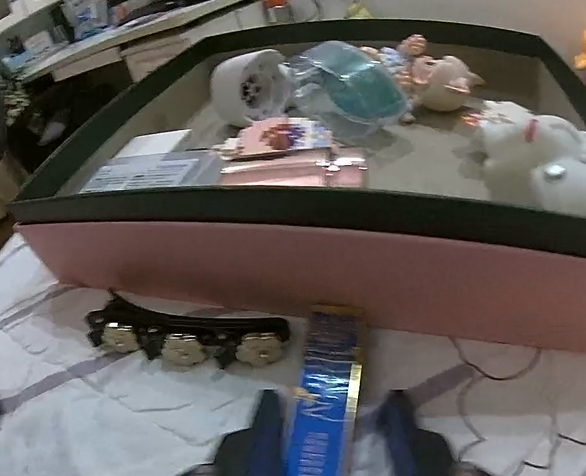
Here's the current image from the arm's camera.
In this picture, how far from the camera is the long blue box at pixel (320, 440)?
9.5 cm

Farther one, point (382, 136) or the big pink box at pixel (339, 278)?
point (382, 136)

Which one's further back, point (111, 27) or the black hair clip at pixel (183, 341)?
point (111, 27)

